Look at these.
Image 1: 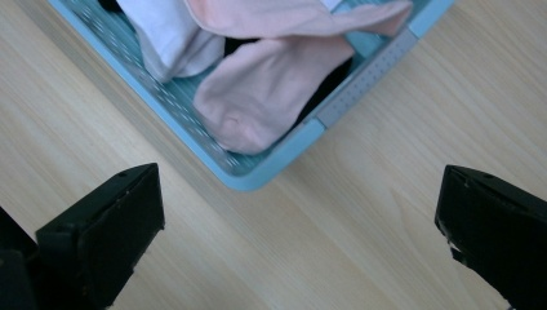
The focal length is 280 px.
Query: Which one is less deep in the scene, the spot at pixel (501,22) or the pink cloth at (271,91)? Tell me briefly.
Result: The pink cloth at (271,91), by the look of it.
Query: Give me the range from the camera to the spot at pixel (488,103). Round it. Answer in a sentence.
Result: I'd say 0.25 metres.
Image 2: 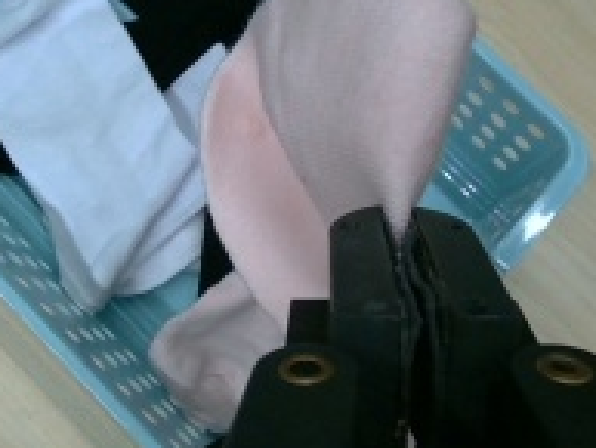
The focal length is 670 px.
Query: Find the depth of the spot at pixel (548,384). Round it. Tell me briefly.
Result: Estimated at 0.07 metres.
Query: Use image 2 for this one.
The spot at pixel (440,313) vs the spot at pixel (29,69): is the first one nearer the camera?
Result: yes
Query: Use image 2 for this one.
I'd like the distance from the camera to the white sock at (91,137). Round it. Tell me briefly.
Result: Estimated at 0.34 metres.
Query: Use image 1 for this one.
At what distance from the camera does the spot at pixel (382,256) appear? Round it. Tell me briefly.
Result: About 0.25 metres from the camera.
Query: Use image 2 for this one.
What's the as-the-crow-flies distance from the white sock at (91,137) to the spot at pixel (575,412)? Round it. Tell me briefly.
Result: Close to 0.31 metres.
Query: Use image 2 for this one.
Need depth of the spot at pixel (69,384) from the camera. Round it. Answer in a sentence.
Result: I'd say 0.34 metres.
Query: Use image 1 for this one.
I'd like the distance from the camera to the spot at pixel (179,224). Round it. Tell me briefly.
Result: About 0.25 metres from the camera.
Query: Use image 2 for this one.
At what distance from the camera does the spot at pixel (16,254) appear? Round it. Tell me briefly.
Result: Depth: 0.30 metres.
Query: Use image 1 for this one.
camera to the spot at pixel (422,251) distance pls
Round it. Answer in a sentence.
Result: It's about 0.25 metres away.
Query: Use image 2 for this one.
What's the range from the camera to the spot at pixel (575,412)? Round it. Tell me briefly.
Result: Maybe 0.06 metres.
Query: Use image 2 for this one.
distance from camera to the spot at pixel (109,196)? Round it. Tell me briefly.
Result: Somewhere near 0.33 metres.
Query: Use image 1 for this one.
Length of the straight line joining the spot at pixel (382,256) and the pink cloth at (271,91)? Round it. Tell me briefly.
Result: Just about 0.17 metres.
